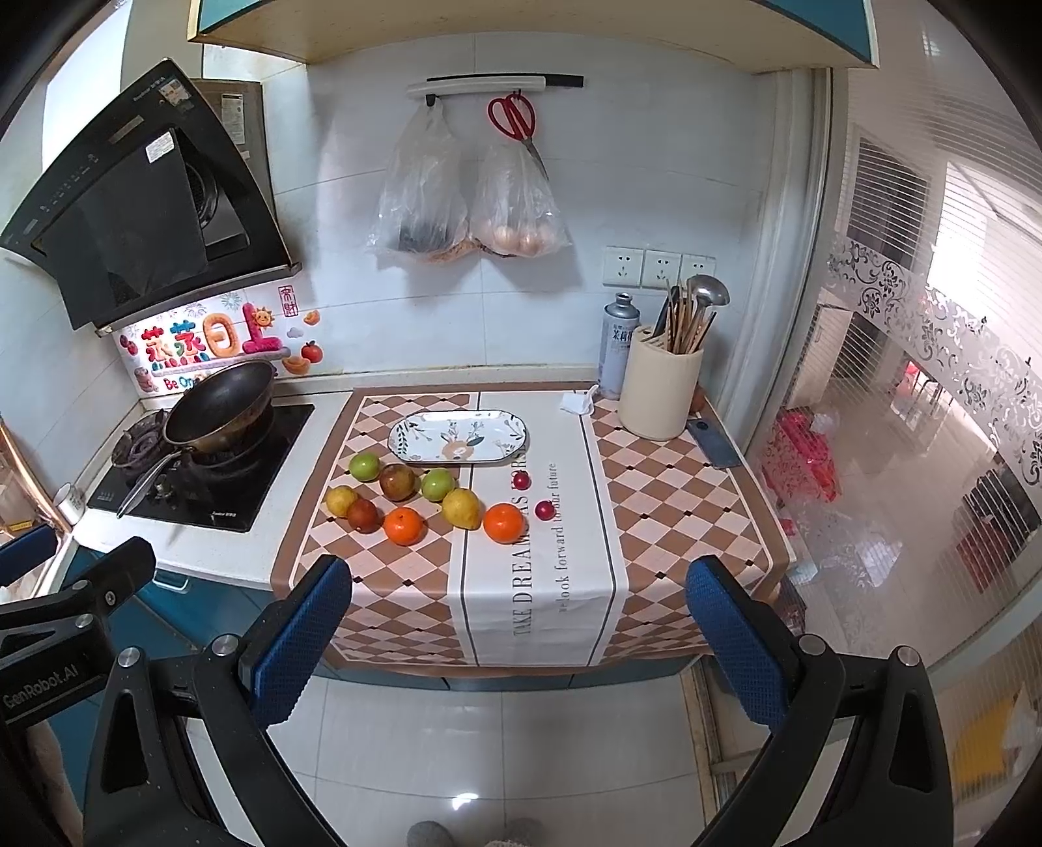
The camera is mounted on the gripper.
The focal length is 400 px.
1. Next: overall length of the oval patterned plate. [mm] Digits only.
291
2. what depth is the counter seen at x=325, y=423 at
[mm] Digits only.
884
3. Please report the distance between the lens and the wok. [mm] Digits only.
811
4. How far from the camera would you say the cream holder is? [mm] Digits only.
755
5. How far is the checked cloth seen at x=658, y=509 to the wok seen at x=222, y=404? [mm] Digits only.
1027
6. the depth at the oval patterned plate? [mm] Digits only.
829
